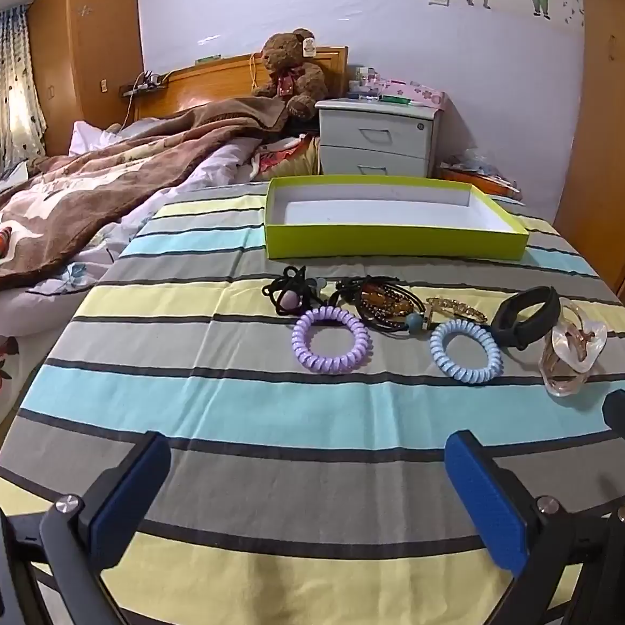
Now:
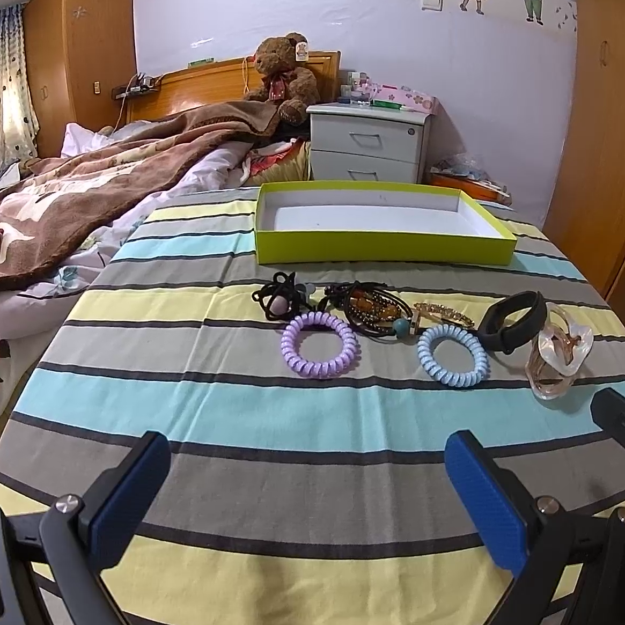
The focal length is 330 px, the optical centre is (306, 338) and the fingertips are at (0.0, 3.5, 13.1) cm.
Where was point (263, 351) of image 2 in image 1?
[273, 347]
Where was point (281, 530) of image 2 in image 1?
[291, 528]
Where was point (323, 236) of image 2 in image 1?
[334, 231]
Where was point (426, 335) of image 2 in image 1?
[439, 330]
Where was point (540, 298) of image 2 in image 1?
[553, 293]
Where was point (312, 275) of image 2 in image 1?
[323, 269]
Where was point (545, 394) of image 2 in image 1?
[558, 390]
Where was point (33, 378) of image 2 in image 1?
[40, 374]
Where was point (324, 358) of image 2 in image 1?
[336, 353]
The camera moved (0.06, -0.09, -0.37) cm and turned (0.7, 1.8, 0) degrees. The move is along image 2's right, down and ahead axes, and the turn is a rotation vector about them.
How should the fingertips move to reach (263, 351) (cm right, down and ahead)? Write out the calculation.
Match in image 1: (273, 347)
Lens distortion: small
With the camera's turn undone = (273, 347) rotated by (-0.7, -1.8, 0) degrees = (262, 351)
Parallax in x = 262 - 263 = -1 px, too small to triangulate
Depth by eye: about 22.6 cm
Right of the camera = (x - centre x) * depth / focal length = (263 - 306) * 22.6 / 330 = -2.9 cm
Down from the camera = (y - centre y) * depth / focal length = (351 - 338) * 22.6 / 330 = 0.9 cm
Offset = (right, down, depth) - fingertips = (-2.9, 0.9, 22.6) - (0.0, 3.5, 13.1) = (-2.9, -2.6, 9.5) cm
Would closing now pinch that exact spot? no
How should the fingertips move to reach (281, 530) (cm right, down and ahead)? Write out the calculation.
Match in image 1: (291, 528)
Lens distortion: too large to triangulate
Depth by eye: about 13.9 cm
Right of the camera: about -1.2 cm
Down from the camera: about 9.2 cm
Offset = (right, down, depth) - fingertips = (-1.2, 9.2, 13.9) - (0.0, 3.5, 13.1) = (-1.2, 5.7, 0.8) cm
Would closing now pinch that exact spot? no
